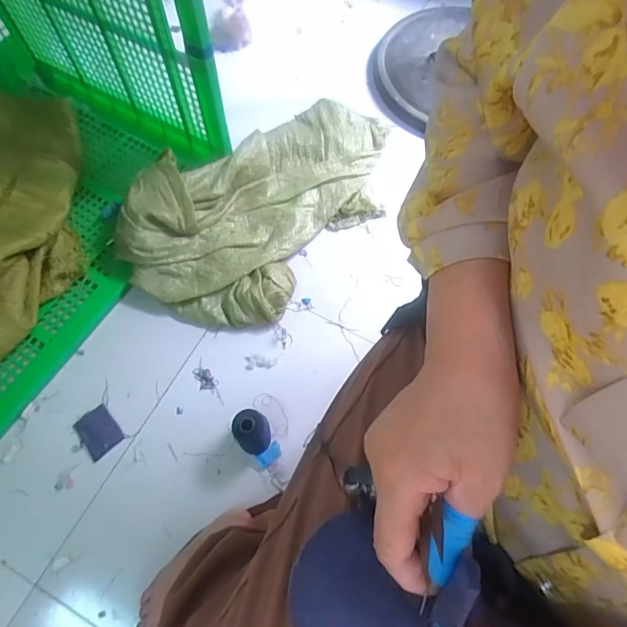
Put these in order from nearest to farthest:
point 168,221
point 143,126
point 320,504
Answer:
point 320,504 < point 168,221 < point 143,126

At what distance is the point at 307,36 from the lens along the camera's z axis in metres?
1.219

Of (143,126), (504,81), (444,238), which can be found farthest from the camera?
(143,126)

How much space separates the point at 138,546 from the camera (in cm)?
72.2

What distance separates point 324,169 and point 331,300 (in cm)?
31.0

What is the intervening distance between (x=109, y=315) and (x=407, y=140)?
0.769 meters

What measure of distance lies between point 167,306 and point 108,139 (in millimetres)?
448

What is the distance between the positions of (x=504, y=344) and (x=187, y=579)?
1.039 ft

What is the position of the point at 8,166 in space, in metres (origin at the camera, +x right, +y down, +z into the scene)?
(-0.590, -0.285, 0.859)

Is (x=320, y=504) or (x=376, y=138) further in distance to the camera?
(x=376, y=138)

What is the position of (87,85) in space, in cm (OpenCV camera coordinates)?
(-52.0, -52.5, 102.3)

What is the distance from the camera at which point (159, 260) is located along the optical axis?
83.7 centimetres

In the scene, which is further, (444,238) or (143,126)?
(143,126)

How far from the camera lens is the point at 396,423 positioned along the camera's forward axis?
0.239 m

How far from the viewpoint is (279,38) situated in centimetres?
119.7

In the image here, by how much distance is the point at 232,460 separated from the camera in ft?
2.507

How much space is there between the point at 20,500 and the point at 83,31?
876mm

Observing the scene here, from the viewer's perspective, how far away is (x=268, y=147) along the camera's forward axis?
0.964 m

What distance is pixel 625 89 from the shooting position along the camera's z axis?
15.6 centimetres

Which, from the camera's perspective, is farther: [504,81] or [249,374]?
[249,374]

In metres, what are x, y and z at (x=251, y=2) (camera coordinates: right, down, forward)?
(-0.157, -0.781, 1.116)

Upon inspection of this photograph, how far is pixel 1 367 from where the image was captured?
80.4 centimetres

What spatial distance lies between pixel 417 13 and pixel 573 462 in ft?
4.277
